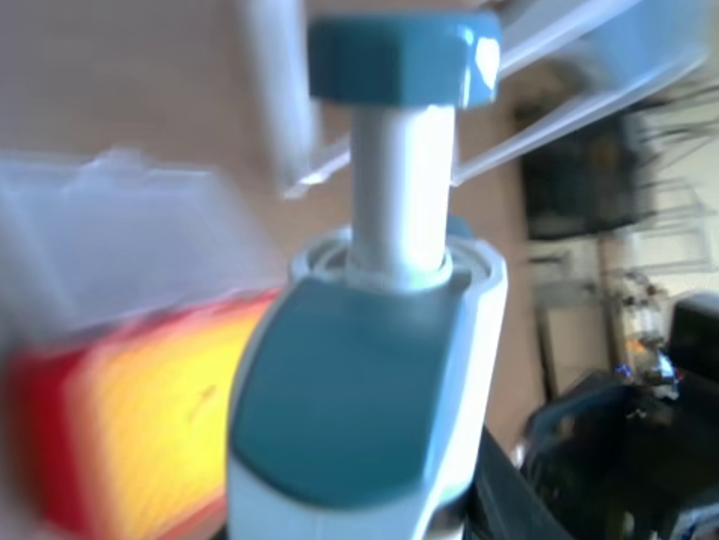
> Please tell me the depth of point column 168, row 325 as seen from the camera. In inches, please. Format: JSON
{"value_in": 8}
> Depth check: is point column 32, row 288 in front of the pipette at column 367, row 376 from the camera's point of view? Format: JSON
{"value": false}
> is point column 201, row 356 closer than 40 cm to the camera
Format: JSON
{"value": true}
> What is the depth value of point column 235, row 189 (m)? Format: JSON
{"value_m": 0.34}
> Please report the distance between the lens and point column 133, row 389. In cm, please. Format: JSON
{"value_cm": 20}
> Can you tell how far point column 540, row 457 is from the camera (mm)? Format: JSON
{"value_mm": 254}
